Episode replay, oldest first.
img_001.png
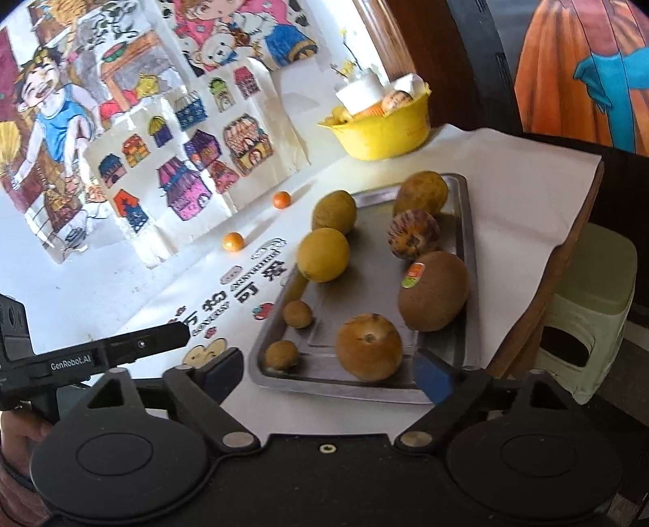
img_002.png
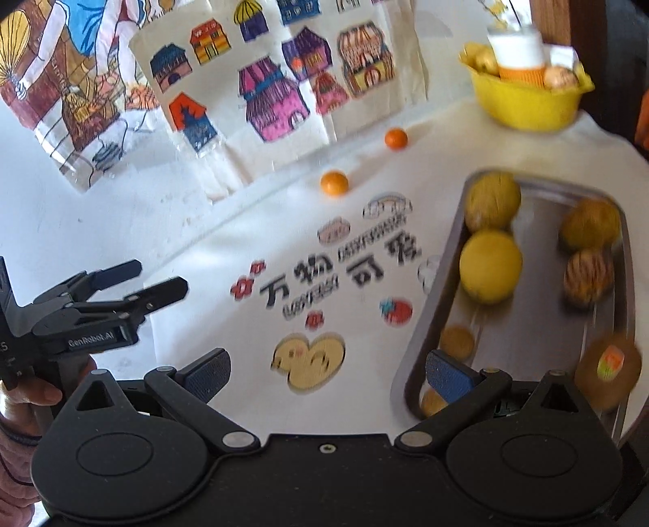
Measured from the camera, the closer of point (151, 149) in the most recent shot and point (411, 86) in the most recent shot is point (151, 149) in the most recent shot.
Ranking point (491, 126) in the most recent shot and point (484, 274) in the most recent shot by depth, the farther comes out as point (491, 126) in the most recent shot.
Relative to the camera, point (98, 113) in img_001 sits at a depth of 34.0 centimeters.
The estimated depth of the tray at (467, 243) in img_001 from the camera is 26.7 centimeters.
